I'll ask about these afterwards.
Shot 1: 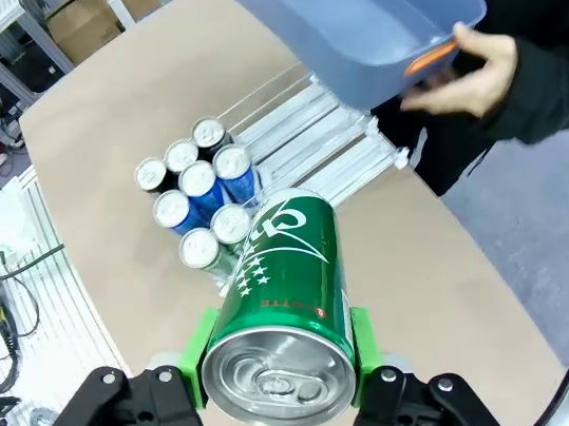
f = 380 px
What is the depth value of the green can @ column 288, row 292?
0.113 m
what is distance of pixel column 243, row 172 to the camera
0.506 m
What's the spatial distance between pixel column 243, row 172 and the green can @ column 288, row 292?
0.405 m
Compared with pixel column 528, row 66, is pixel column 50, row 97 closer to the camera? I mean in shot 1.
no
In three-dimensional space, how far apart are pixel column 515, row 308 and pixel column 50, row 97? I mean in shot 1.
1.078 m
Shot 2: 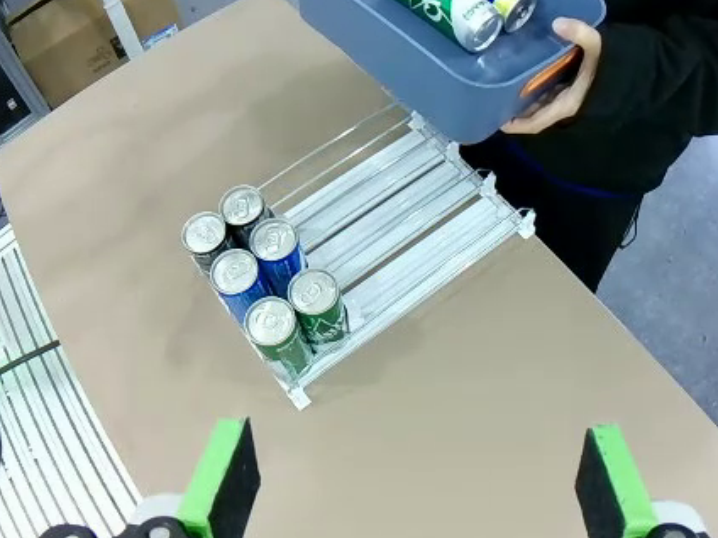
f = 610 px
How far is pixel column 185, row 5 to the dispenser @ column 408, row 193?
1.978 m
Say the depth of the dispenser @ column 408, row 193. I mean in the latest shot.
0.813 m
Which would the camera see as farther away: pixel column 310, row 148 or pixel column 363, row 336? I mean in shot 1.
pixel column 310, row 148
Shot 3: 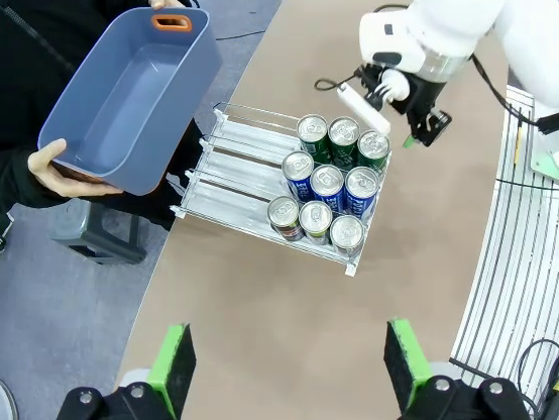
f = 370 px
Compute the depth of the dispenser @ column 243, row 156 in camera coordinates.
0.744 m
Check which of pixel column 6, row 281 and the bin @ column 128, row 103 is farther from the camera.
pixel column 6, row 281
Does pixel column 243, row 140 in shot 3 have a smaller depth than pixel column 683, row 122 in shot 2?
no
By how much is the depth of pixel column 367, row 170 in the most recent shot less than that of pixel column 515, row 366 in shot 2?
0.162 m
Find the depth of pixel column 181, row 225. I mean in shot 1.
0.501 m
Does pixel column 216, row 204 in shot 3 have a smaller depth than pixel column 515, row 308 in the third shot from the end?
no
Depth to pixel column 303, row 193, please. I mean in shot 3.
0.596 m
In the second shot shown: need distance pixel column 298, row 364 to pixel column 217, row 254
0.152 m
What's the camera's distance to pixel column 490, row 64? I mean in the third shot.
0.705 m
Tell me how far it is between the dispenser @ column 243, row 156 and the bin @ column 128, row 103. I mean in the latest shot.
0.267 m
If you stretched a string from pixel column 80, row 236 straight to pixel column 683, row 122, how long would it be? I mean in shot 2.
0.803 m
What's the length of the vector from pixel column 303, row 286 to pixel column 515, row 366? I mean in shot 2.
0.275 m
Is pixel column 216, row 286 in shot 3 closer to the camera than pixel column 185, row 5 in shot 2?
yes
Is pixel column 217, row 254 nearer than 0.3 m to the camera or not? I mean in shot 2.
no
